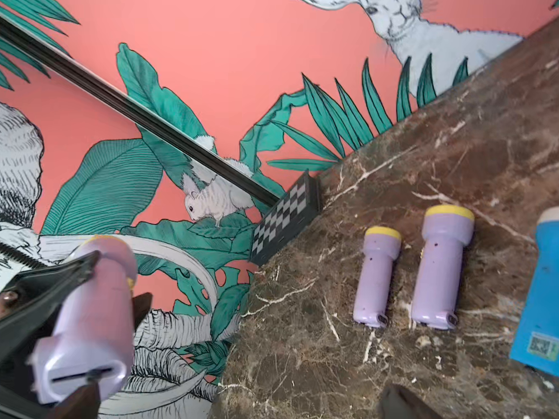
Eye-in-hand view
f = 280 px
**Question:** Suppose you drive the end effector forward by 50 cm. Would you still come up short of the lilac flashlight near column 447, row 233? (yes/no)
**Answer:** no

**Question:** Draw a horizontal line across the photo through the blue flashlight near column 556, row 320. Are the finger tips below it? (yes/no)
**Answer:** yes

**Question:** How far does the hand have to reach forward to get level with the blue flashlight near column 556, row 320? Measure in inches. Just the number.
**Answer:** 3.7

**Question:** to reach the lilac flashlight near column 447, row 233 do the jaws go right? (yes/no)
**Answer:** yes

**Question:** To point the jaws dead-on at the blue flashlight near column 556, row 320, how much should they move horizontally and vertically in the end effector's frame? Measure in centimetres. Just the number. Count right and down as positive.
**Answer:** [+22.8, +5.3]

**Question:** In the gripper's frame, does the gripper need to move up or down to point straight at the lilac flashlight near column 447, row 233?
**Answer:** down

